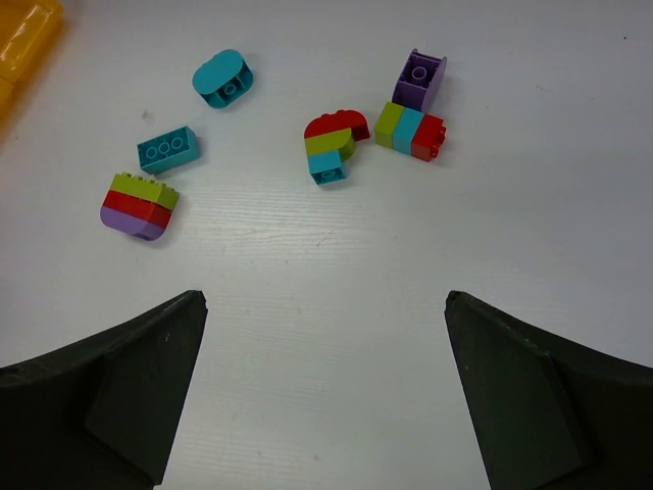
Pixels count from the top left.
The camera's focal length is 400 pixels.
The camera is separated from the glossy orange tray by 50.2 centimeters.
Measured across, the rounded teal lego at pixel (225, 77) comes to 5.9 centimeters.
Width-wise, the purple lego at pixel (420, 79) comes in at 3.6 centimeters.
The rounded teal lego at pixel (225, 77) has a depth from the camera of 43.0 centimeters.
